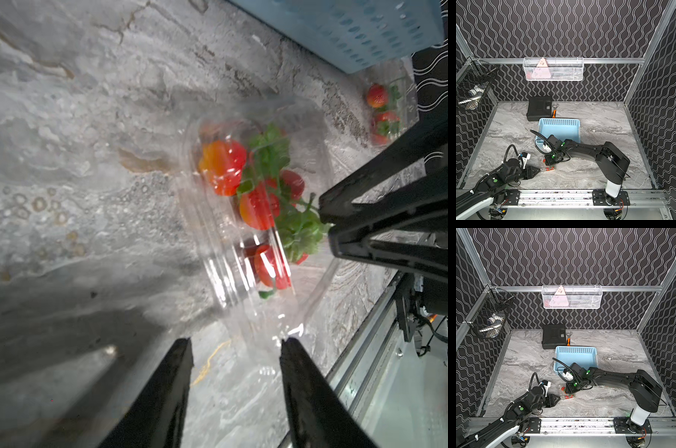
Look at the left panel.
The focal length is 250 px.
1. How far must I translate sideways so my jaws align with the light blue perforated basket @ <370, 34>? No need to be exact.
Close to 10cm to the right.
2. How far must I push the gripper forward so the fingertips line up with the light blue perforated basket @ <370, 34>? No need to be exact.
That'd be 17cm.
